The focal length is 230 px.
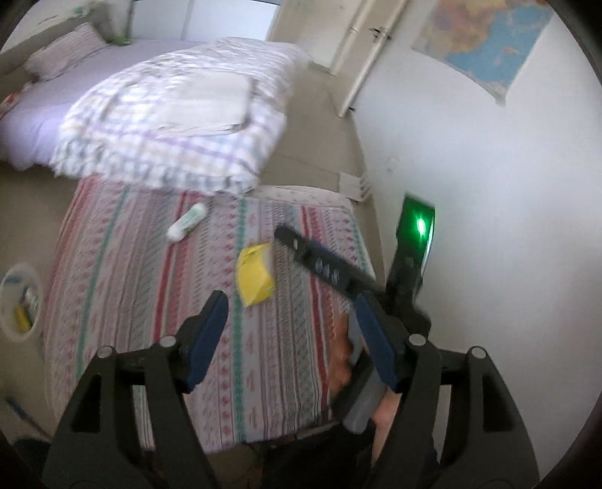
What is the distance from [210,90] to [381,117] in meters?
1.27

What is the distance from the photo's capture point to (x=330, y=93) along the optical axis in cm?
255.1

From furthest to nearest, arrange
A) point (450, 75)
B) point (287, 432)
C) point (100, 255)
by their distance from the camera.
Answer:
point (450, 75) > point (100, 255) > point (287, 432)

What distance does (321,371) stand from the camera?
42.0 cm

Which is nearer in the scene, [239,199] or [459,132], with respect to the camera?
[239,199]

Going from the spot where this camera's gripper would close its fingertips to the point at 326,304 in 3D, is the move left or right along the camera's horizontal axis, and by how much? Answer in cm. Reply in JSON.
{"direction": "right", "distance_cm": 7.9}

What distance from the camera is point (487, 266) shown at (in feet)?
1.65

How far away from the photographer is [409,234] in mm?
198

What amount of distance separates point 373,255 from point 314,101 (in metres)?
1.98

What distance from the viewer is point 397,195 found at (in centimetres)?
106.6

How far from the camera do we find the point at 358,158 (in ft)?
5.31

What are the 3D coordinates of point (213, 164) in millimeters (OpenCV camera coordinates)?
(-174, -161, 471)

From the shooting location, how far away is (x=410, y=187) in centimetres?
96.6

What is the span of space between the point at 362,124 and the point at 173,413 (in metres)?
1.99

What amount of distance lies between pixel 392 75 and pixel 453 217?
4.068ft

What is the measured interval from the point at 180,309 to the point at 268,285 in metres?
0.18

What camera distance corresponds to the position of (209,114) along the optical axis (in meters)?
0.47

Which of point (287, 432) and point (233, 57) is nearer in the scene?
point (287, 432)

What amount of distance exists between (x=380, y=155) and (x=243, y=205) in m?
1.06

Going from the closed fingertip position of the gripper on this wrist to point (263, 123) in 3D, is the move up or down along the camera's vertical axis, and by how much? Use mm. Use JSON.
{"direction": "up", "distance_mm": 302}

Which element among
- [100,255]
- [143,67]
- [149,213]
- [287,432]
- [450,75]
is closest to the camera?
[287,432]

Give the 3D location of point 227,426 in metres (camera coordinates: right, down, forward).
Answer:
(-0.116, 0.337, 0.296)

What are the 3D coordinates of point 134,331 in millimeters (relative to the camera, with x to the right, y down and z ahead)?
(-295, 176, 330)

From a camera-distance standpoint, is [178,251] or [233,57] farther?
[233,57]

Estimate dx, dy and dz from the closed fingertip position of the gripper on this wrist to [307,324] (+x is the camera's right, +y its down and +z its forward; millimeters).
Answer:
(33, 153, 342)

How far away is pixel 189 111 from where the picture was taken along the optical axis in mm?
461

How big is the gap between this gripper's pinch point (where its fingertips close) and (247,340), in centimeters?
33.8
